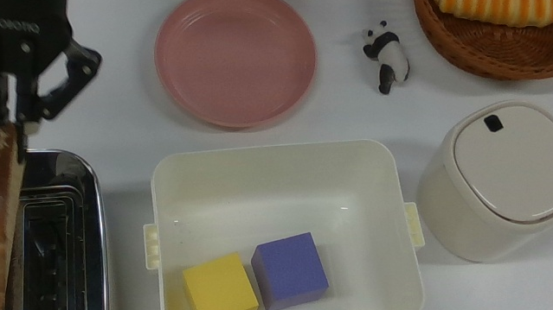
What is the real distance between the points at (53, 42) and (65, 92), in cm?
3.9
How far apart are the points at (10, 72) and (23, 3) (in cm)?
6.8
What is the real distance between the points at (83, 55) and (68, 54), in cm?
1.1
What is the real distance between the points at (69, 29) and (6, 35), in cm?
4.5
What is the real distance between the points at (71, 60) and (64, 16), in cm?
3.4
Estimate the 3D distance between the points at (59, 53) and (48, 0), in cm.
4.6
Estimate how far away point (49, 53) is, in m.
0.554
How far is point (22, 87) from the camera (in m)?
0.560
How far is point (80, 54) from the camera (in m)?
0.560
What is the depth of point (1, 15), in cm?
51.4
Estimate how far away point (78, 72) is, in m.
0.559
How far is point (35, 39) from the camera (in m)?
0.549
